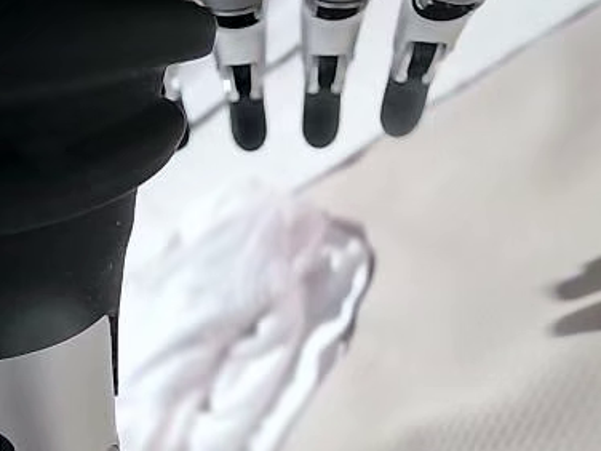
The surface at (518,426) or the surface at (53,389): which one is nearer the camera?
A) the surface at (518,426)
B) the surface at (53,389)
B) the surface at (53,389)
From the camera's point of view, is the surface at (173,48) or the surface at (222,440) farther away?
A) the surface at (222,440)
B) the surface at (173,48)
A) the surface at (222,440)
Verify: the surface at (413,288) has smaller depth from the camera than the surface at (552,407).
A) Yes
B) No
B) No
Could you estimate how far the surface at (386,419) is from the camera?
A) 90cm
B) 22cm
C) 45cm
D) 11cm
B) 22cm
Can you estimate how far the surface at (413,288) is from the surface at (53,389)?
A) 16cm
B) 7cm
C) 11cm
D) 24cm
D) 24cm
